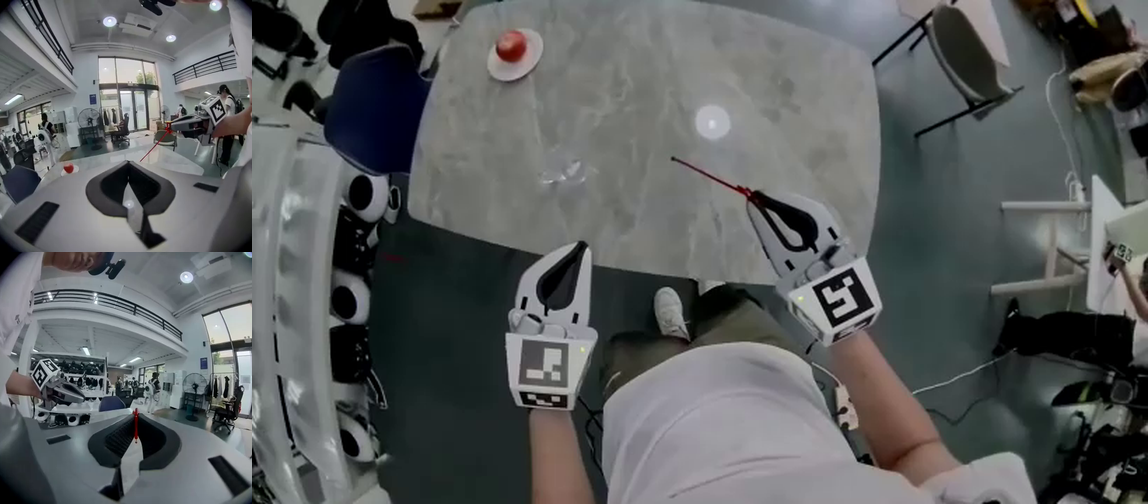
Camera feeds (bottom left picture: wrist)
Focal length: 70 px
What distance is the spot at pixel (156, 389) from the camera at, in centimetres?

That's 232.8 centimetres.

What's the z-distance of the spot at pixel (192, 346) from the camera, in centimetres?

The depth is 241.4 centimetres.

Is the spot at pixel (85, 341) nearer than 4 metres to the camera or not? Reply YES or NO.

YES

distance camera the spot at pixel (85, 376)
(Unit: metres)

Depth: 1.474 metres.

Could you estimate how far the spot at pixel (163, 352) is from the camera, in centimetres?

I'd say 336.8 centimetres.

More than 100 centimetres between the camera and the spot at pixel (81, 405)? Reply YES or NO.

YES

